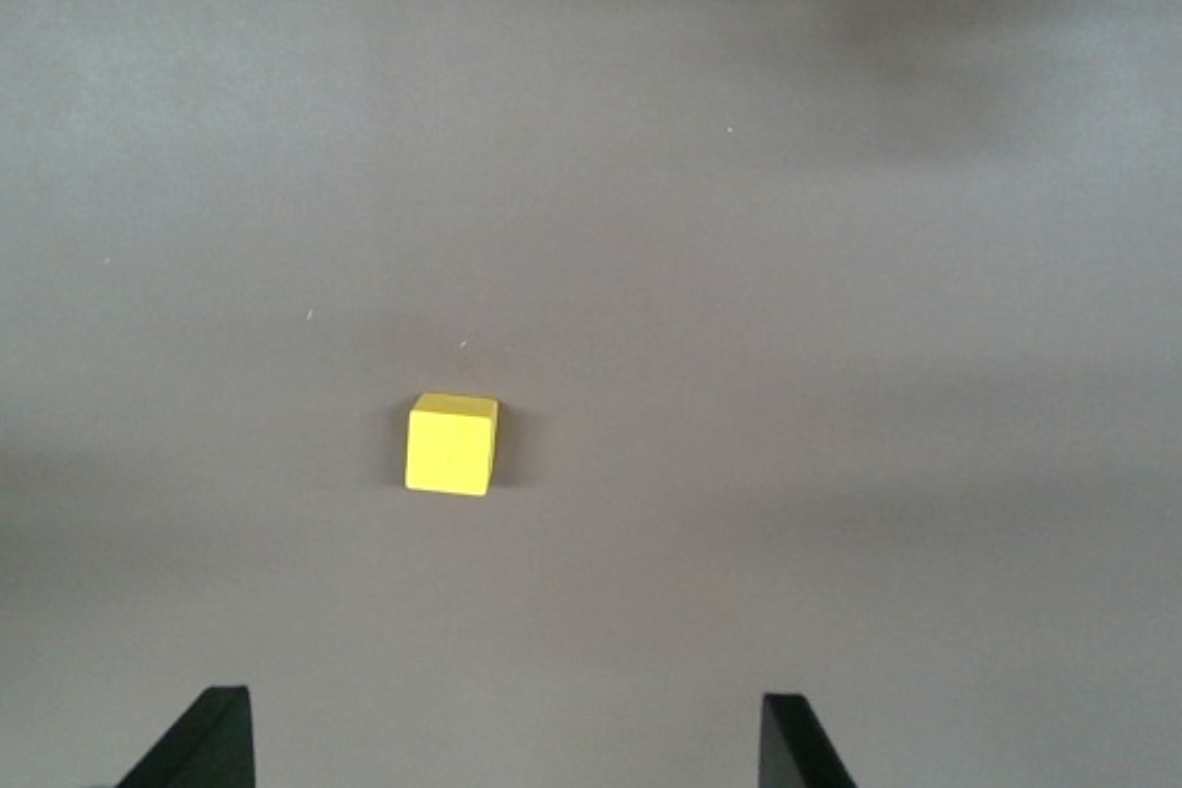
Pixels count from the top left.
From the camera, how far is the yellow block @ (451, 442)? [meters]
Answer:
Looks like 0.523 m.
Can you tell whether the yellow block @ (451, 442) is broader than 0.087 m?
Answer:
No.
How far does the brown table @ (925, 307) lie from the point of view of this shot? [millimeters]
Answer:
549 mm.
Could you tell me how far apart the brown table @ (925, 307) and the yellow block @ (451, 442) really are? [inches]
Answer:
12.2 in
